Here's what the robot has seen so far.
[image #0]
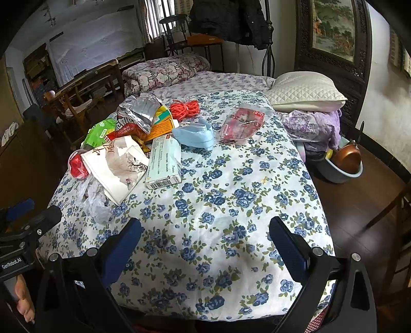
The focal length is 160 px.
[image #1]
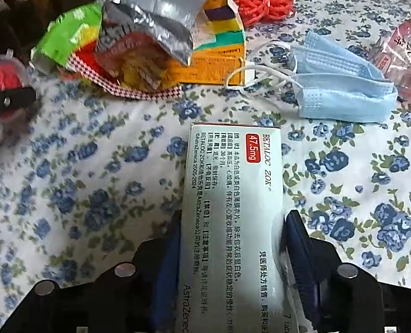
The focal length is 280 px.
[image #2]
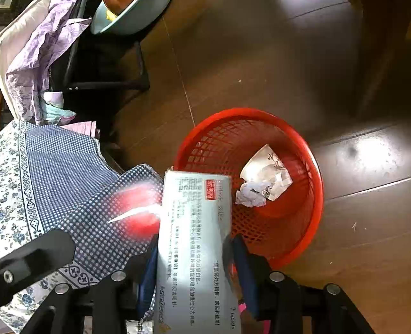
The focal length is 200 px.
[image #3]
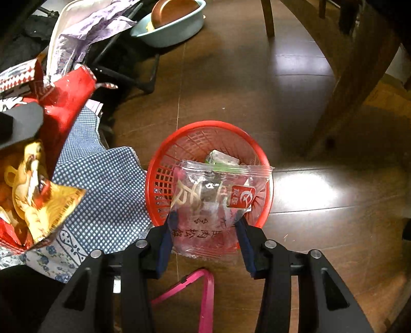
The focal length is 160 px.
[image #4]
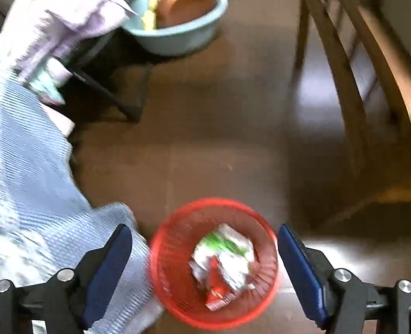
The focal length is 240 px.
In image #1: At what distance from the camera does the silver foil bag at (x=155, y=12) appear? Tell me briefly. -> Close to 0.130 metres.
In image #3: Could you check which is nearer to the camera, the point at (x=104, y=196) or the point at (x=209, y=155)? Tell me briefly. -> Closer: the point at (x=104, y=196)
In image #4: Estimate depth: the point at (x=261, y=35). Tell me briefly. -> Estimated at 0.771 metres.
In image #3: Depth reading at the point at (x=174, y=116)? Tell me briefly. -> Roughly 0.484 metres from the viewpoint.
